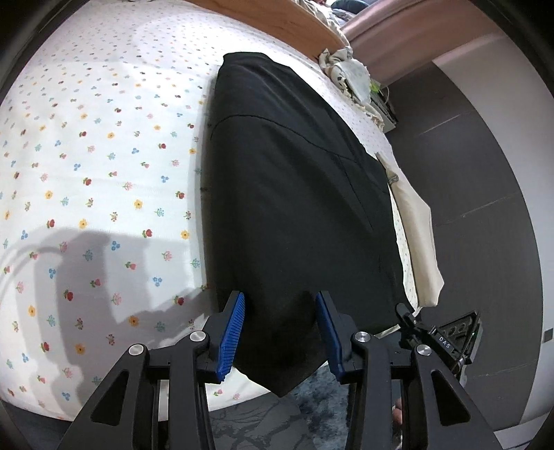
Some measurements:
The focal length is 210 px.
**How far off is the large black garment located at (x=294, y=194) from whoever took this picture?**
I'd estimate 16.7cm.

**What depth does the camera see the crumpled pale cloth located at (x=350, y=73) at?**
The camera is 57.4cm from the crumpled pale cloth located at (x=350, y=73).

